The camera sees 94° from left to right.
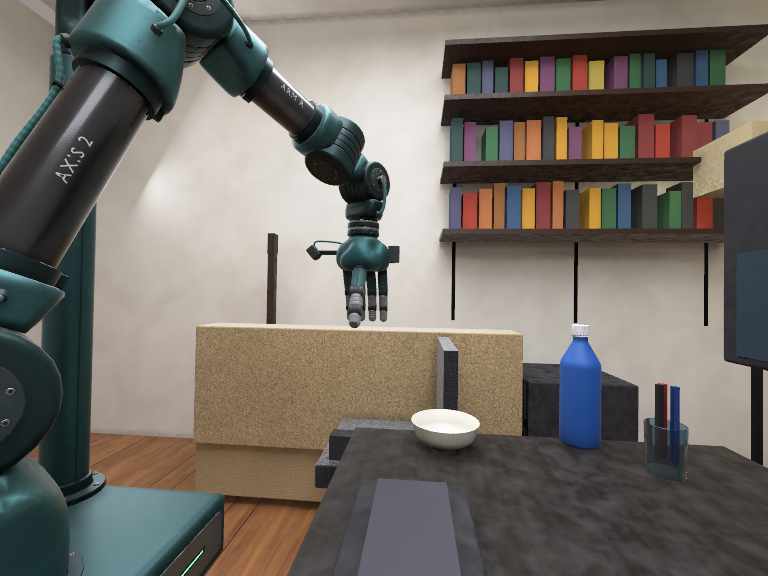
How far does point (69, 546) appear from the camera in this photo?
1.135 feet

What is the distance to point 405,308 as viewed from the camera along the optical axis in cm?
246.8

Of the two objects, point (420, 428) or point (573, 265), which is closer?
point (420, 428)

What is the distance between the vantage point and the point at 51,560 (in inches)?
12.08

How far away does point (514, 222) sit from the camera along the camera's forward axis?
7.285 ft

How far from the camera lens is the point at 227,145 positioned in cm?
260.7

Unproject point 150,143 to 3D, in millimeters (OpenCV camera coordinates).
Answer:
(-1740, -1077, 2663)

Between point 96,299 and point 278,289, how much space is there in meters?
1.412

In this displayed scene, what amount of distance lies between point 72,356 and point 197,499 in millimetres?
246

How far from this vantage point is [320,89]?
2549 millimetres

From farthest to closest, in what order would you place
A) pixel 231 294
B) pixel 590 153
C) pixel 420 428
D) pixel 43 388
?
1. pixel 231 294
2. pixel 590 153
3. pixel 420 428
4. pixel 43 388

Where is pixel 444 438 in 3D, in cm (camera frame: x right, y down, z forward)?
(12.3, 30.6, 72.7)

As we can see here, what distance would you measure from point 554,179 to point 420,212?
88.9 cm

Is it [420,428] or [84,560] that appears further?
[420,428]

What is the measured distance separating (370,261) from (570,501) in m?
0.517

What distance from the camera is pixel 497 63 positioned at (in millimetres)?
2297

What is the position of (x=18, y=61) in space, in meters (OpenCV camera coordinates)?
(-2.515, -1.558, 2.459)

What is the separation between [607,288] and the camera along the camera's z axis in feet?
7.705

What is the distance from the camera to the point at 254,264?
8.443 feet

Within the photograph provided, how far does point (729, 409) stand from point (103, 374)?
4308 millimetres

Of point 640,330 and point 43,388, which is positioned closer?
point 43,388

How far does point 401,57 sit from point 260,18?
1.074m

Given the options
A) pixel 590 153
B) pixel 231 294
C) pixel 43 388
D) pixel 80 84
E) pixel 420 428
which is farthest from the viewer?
pixel 231 294
